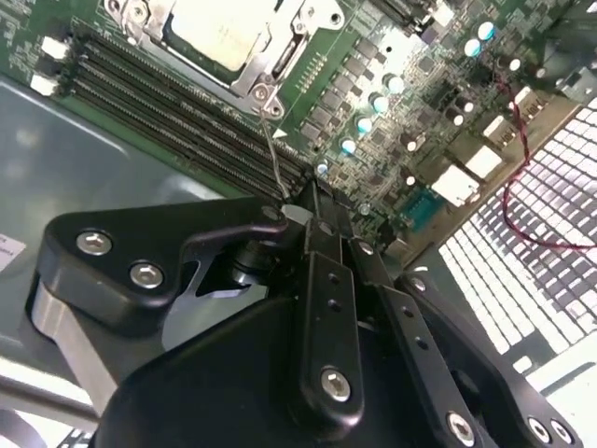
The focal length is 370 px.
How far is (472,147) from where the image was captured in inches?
8.00

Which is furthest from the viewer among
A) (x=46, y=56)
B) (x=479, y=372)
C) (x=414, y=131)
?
(x=414, y=131)

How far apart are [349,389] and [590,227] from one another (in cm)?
13.6

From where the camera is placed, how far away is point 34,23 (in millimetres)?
186

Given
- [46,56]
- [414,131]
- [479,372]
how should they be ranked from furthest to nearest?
[414,131], [46,56], [479,372]

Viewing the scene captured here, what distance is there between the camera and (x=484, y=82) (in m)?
0.202

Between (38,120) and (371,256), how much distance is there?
0.650 feet

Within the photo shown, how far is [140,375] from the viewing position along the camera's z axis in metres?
0.059

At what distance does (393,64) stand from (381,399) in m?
0.178

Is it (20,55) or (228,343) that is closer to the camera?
(228,343)

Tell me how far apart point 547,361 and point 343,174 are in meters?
0.141

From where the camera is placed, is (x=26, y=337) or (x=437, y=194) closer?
(x=26, y=337)

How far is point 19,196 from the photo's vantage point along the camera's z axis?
0.243 m

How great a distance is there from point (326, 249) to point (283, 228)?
1.6 centimetres

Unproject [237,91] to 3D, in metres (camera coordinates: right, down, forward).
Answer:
(-0.032, -0.070, 0.200)

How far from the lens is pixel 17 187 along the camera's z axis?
23.6cm

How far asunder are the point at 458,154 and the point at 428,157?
0.066ft

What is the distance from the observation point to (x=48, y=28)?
187mm

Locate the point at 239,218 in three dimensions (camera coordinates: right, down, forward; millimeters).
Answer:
(-16, -1, 105)

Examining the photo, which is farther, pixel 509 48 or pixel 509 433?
pixel 509 48

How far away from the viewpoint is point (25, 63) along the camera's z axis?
196mm

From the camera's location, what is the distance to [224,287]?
0.110 meters

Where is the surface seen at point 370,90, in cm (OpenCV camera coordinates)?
(4.1, -7.3, 20.6)
